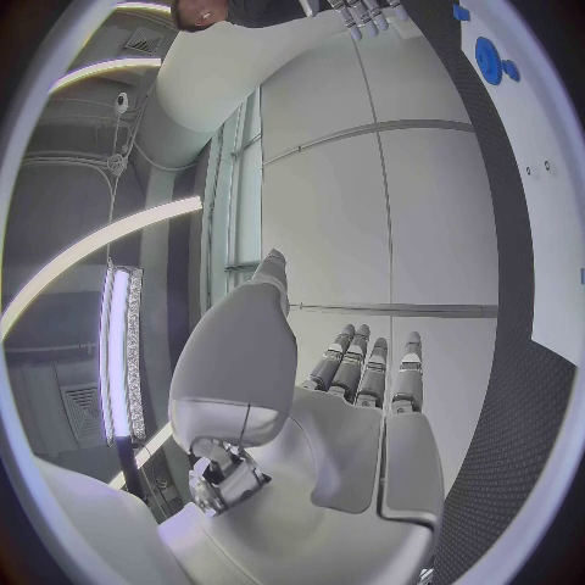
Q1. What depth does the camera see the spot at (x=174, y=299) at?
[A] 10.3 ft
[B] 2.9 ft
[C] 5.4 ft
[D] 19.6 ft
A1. C

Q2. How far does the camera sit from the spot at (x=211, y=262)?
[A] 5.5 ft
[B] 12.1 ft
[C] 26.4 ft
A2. A

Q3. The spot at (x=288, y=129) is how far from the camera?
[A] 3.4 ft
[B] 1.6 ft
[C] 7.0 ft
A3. A

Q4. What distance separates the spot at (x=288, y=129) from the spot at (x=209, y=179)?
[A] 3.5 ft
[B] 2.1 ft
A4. A

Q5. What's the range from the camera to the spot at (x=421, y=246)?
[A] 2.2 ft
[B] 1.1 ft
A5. A

